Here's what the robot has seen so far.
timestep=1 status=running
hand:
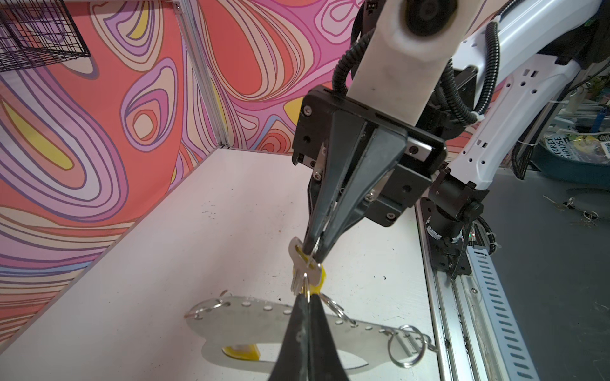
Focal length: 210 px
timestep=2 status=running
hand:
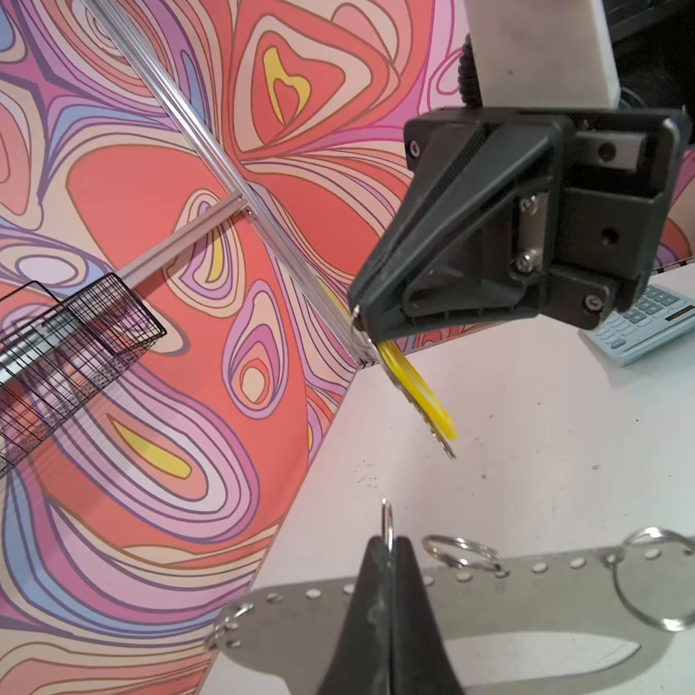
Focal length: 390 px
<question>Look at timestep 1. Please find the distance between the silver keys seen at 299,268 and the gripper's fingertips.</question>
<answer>2.0 cm.</answer>
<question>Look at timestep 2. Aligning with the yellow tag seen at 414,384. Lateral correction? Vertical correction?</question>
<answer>Move 1.0 cm to the right and 1.6 cm up.</answer>
